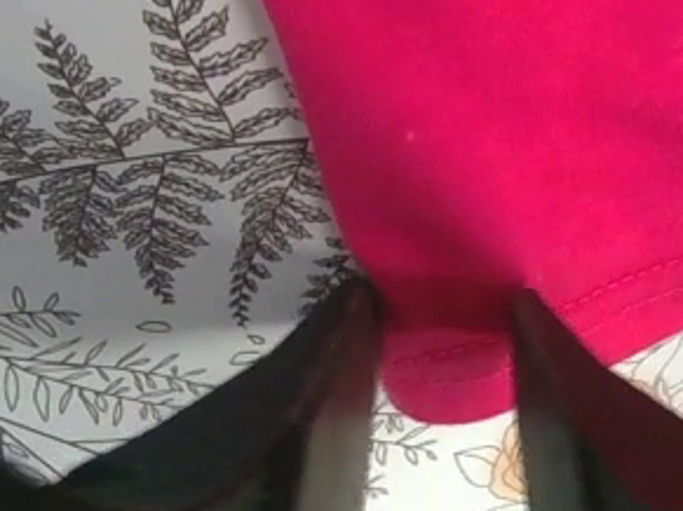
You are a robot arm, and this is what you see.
Input: What distance is the surface at <207, 312> from the camera at in inches? Reply in plain English.
Output: From the look of it, the surface at <207, 312> is 5.8 inches from the camera.
Input: Checking: how far is the surface at <188, 148> from my camera right now in inches? Reply in plain English.
Output: Looking through the camera, the surface at <188, 148> is about 5.0 inches away.
Input: Looking at this photo, what's the depth of the surface at <146, 134> in inches? Reply in plain English.
Output: The depth at the surface at <146, 134> is 4.9 inches.
Input: How far away does the surface at <548, 130> sit from the point where this was shot in inches? Reply in plain English.
Output: The depth at the surface at <548, 130> is 5.2 inches.
Input: State how much farther from the camera the surface at <435, 350> is than the surface at <80, 221>. Measure in inches. Reply in plain English.
Output: The depth offset of the surface at <435, 350> relative to the surface at <80, 221> is 0.9 inches.
